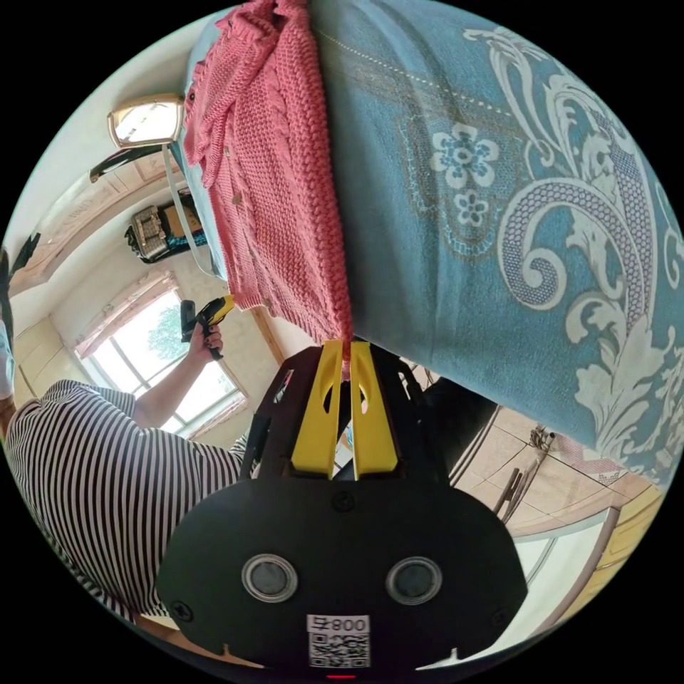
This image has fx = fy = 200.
<question>Tell me how far it is between the spot at (348,246) and the spot at (345,497). In inches, please.</question>
<answer>7.3 in</answer>
<question>distance from the spot at (375,448) to the spot at (323,525) in inches?</question>
<answer>1.3 in</answer>
<question>How far is the spot at (375,448) from me, looking through this camera in inches?</question>
<answer>2.6 in</answer>
<question>Between the spot at (348,246) and the spot at (339,519), which is nearer the lens?</question>
<answer>The spot at (339,519)</answer>
<question>Estimate the distance between the camera and the spot at (301,493). In inches, please.</question>
<answer>1.8 in</answer>
<question>camera distance: the spot at (345,497) less than the spot at (354,268)?</question>
<answer>Yep</answer>
